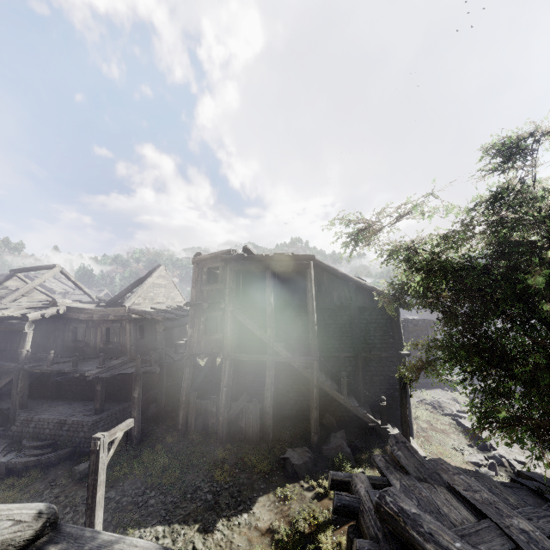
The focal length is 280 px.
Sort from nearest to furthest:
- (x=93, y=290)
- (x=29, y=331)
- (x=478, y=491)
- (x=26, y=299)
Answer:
(x=478, y=491) < (x=29, y=331) < (x=26, y=299) < (x=93, y=290)

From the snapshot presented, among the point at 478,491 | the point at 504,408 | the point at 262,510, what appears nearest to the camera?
the point at 478,491

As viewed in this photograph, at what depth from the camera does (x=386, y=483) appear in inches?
202

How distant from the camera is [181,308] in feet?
70.9

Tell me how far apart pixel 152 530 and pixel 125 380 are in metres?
8.97

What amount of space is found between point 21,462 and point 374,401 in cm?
1730

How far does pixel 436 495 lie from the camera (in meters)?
4.60

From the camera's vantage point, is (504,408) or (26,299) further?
(26,299)

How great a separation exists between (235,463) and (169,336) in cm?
1163

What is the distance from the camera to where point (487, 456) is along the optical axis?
46.3 ft

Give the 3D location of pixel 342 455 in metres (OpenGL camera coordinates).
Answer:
(3.14, -8.43, -12.82)

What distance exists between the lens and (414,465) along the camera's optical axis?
5375 millimetres

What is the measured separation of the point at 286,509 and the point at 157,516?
4.75 meters

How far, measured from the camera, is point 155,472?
38.3 ft

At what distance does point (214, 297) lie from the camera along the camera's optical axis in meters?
15.8

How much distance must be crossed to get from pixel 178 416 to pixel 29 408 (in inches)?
317

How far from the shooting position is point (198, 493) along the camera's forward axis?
11.0m

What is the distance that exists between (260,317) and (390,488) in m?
13.8

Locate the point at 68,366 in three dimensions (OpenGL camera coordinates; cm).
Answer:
(-1137, -503, -1512)

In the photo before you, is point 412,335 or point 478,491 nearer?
point 478,491

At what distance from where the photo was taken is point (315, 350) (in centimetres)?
1445

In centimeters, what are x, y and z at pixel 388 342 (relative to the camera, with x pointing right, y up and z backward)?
(667, -398, -1623)

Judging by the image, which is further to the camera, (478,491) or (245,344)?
(245,344)
